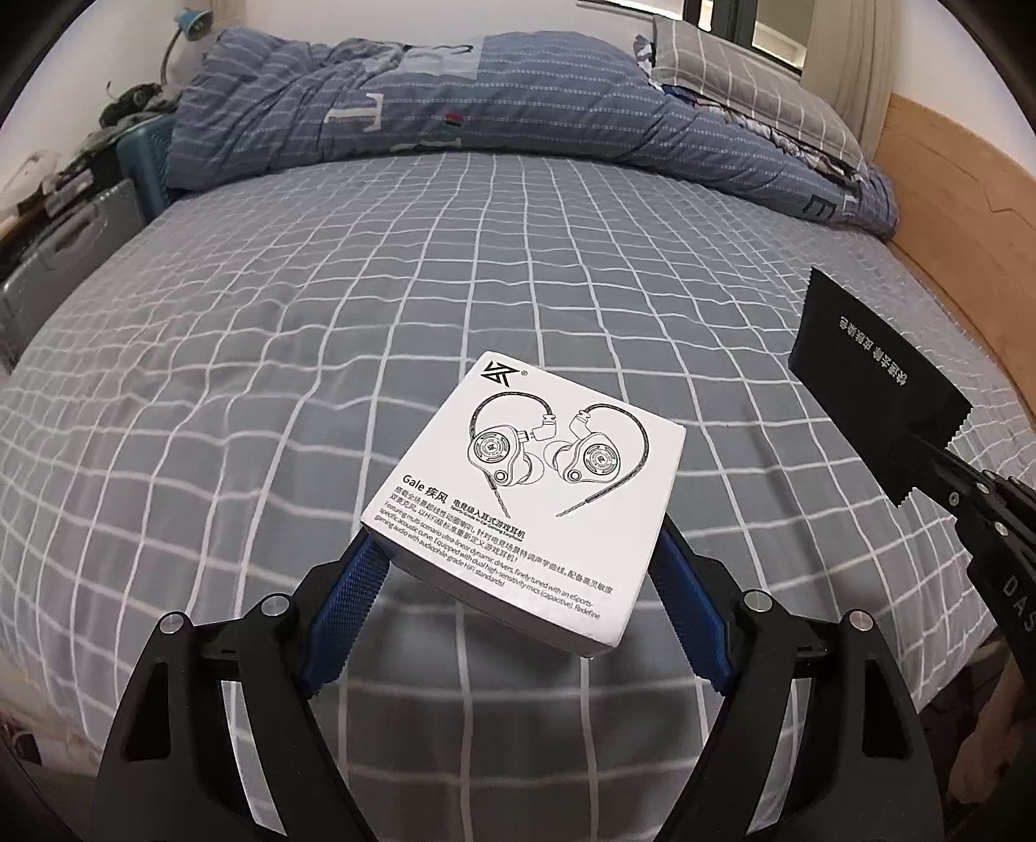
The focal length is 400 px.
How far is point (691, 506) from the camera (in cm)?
19.1
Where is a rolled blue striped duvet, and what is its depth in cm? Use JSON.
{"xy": [421, 111], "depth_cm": 57.7}
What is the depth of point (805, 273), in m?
0.45
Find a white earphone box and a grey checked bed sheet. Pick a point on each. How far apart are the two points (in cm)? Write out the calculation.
White earphone box: pixel (525, 499), depth ≈ 9.9 cm
Grey checked bed sheet: pixel (311, 311), depth ≈ 27.2 cm
Gap in the image plane ≈ 19.2 cm
Depth gap = 27.2 - 9.9 = 17.3 cm
Distance = √(gap in the image plane² + depth gap²) = √(19.2² + 17.3²) = 25.8 cm
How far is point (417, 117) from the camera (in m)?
0.59
